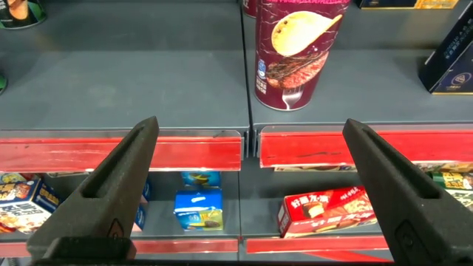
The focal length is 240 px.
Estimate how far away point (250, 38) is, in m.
0.337
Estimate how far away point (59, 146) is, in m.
0.236
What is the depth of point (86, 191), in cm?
7.7
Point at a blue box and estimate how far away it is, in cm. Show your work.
Pixel: (197, 204)
Edge pixels: (174, 211), (222, 209)
Apparent size = √((222 - 174)² + (211 - 209)²) = 48 px
True size ≈ 8.9 cm
Distance = focal length · true size / apparent size = 240 · 8.9 / 48 = 44.5 cm
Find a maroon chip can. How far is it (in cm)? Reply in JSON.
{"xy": [298, 23], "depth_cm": 18.3}
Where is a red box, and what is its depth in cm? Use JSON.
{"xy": [326, 210], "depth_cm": 47.3}
